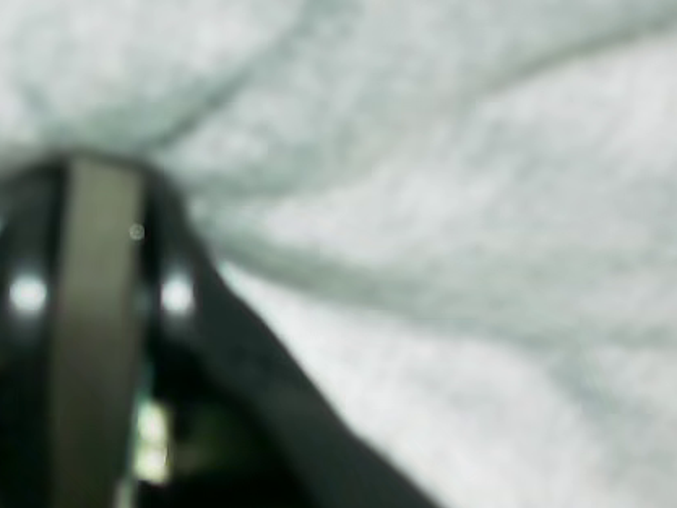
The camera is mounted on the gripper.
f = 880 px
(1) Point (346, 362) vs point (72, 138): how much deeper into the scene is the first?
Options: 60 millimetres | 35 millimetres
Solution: 35 millimetres
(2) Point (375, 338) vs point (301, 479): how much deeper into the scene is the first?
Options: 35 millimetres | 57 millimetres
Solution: 57 millimetres
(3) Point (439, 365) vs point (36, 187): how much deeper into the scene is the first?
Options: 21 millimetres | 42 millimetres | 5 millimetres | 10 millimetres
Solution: 42 millimetres
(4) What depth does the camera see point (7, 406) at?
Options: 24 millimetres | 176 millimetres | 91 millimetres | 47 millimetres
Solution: 91 millimetres
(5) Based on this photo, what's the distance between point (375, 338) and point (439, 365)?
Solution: 12 millimetres
